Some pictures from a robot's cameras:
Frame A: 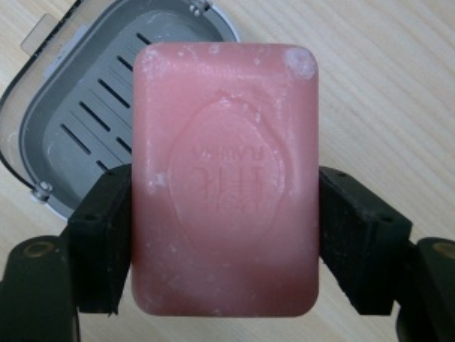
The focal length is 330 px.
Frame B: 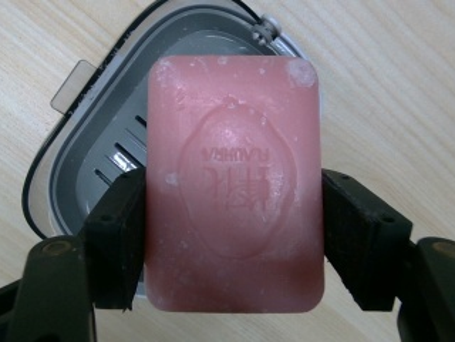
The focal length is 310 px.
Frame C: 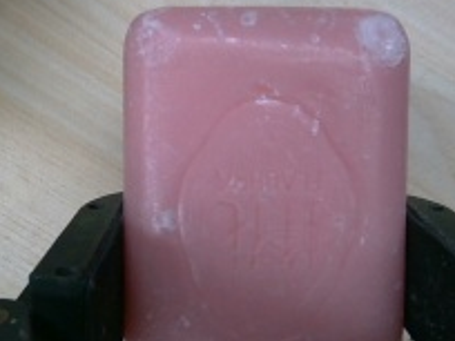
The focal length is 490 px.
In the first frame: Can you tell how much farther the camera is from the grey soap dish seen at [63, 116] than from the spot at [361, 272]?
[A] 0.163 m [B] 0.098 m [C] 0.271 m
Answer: B
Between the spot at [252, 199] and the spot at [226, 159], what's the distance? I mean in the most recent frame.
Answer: 0.008 m
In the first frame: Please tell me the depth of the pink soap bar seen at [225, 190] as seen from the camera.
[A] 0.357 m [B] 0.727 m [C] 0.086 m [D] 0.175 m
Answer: C
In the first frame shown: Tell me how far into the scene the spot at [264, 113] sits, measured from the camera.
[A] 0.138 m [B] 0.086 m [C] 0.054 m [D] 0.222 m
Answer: B
